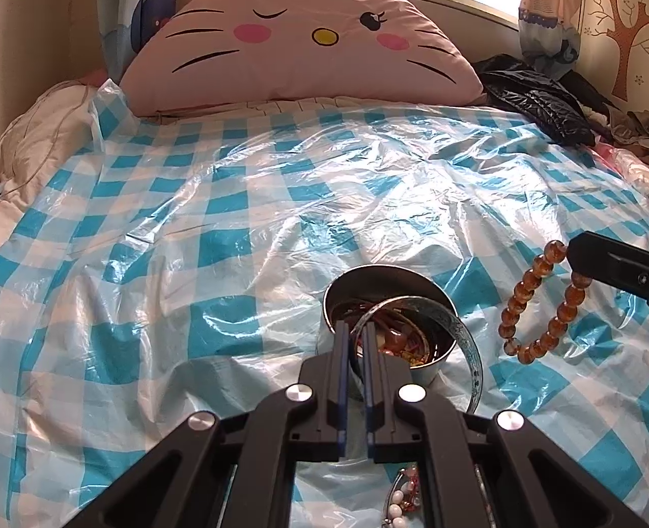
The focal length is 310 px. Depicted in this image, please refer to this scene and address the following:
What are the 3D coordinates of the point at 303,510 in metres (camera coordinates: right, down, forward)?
(-0.016, 0.137, 0.135)

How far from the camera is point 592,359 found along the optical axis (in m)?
0.201

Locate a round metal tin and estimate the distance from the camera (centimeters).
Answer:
[338, 295], 23.4 centimeters

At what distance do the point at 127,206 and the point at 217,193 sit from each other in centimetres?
14.3

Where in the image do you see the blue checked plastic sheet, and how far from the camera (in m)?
(251, 220), 0.350 m

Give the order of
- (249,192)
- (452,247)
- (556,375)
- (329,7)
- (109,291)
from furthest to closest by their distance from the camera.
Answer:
(329,7) > (249,192) > (452,247) > (109,291) > (556,375)

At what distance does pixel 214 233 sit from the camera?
321mm

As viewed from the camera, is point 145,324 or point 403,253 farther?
point 403,253

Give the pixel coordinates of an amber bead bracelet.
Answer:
[539, 307]

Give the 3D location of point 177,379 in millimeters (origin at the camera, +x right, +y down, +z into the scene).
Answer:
(-105, 81, 192)

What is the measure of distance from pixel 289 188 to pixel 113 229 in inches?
9.85

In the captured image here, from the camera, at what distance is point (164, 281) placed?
0.872 ft

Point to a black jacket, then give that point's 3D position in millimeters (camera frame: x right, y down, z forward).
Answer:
(537, 103), at (663, -513, 727)

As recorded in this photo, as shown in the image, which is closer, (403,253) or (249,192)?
(403,253)

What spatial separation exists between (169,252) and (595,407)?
0.418m

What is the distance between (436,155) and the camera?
57.9cm

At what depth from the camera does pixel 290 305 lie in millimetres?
256

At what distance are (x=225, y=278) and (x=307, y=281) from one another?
7.4 cm

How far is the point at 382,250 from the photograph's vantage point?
320mm

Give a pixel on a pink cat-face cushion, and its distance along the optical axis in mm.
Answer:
[302,36], 667 mm

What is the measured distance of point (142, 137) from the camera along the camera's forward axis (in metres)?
0.591

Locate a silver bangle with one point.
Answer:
[465, 348]

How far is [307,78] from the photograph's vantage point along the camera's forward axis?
73.3 cm
